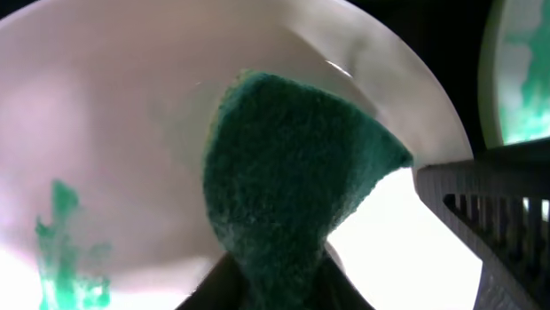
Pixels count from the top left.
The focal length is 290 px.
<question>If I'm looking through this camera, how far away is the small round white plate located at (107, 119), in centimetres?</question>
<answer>8.3 centimetres</answer>
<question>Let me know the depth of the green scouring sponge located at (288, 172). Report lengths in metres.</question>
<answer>0.075 metres</answer>
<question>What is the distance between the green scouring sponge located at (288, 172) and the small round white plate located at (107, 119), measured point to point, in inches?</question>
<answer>2.1 inches</answer>
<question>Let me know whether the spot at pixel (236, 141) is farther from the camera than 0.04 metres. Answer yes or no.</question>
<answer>yes</answer>
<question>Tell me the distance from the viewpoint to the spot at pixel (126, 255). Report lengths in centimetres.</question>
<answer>9.0 centimetres</answer>
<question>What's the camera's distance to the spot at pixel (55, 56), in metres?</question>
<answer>0.072 metres</answer>
